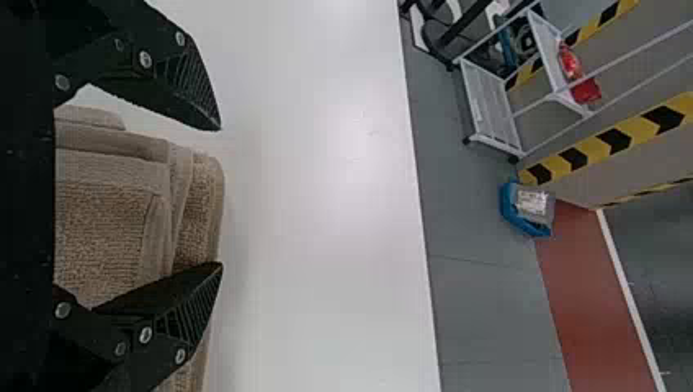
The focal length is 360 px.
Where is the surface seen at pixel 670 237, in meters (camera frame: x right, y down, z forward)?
(2.705, 0.366, 2.982)

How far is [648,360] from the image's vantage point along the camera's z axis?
203.6 cm

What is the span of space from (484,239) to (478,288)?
0.257 m

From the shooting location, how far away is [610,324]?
198.2 centimetres

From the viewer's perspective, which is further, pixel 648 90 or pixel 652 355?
pixel 652 355

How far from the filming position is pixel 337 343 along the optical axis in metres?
0.233

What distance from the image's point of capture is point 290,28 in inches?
12.59

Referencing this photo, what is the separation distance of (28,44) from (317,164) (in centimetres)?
19.6

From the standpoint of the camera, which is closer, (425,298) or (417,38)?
(425,298)

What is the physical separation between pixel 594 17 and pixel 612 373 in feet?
6.135

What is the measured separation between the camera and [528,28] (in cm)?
225.4

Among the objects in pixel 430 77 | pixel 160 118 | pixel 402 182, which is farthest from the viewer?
pixel 430 77

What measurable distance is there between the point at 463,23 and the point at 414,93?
0.598m

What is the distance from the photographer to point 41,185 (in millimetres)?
93

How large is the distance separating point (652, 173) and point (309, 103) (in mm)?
2342

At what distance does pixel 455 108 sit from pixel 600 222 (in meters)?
1.388

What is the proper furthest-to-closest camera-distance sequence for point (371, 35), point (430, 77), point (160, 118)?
point (430, 77), point (371, 35), point (160, 118)

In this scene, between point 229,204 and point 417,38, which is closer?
point 229,204

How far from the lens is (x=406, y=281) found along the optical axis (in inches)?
11.10

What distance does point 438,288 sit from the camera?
1397 mm

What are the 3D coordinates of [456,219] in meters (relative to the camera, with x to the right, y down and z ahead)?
(0.478, 0.115, 1.615)

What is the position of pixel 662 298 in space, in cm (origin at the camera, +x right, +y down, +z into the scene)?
(218.0, 72.7, 246.7)

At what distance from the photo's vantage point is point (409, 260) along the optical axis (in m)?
0.292
